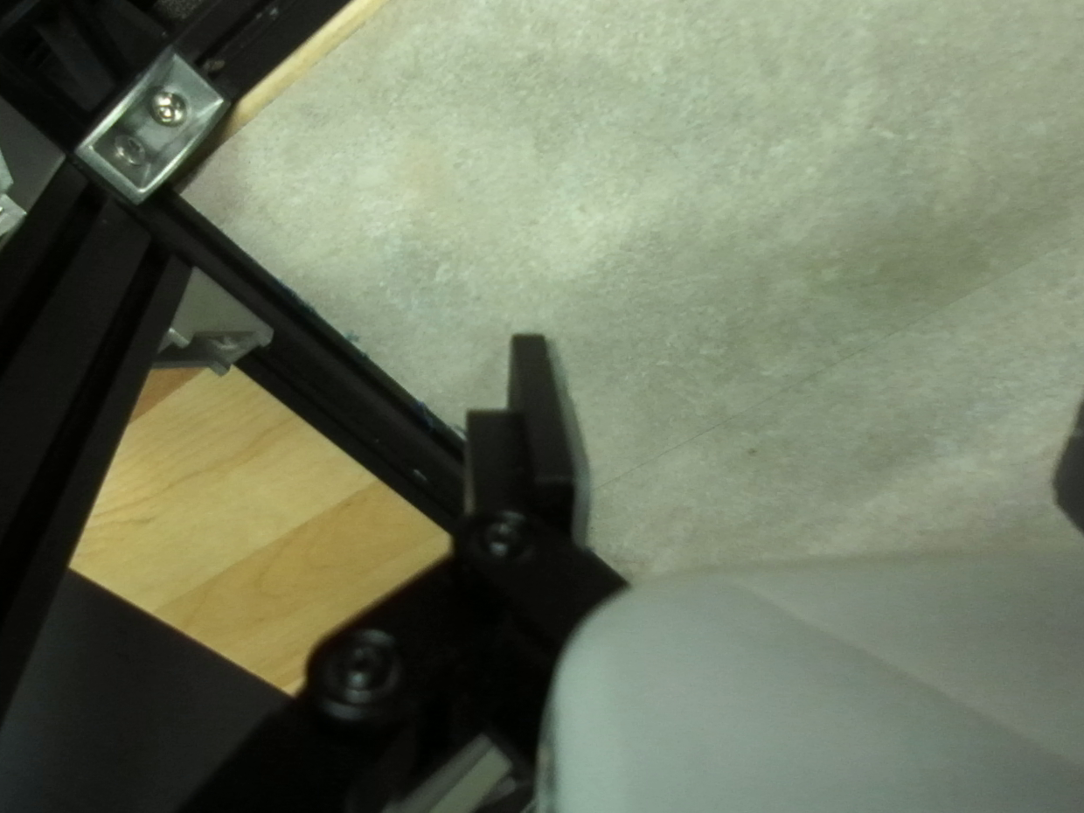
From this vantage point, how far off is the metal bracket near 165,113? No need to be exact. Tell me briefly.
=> Estimated at 9 inches.
